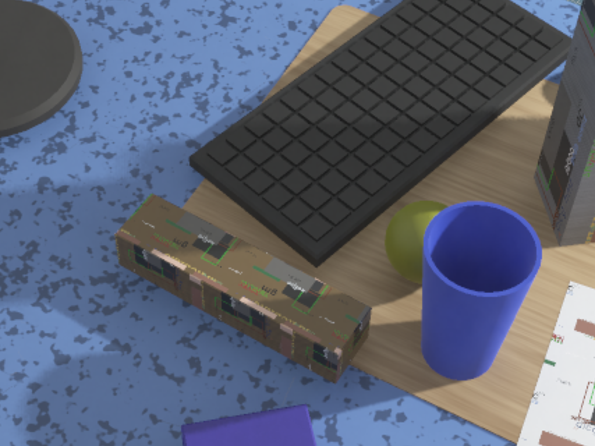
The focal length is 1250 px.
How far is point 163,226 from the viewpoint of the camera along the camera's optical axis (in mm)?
841

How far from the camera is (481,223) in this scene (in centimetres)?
77.3

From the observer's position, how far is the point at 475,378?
2.688ft

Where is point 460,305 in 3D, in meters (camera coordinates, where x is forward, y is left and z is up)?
(0.737, -0.096, -0.049)

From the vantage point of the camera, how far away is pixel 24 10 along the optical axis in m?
0.993

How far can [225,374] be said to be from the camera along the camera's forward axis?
817 mm

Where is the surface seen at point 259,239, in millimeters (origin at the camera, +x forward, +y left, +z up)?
(882, 27, -11)

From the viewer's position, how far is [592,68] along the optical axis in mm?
780

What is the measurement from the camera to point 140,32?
100.6 cm

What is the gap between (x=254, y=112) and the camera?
93.6cm

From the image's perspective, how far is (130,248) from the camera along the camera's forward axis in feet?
2.751

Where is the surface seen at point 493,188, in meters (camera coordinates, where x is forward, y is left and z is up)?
(0.916, -0.144, 0.025)
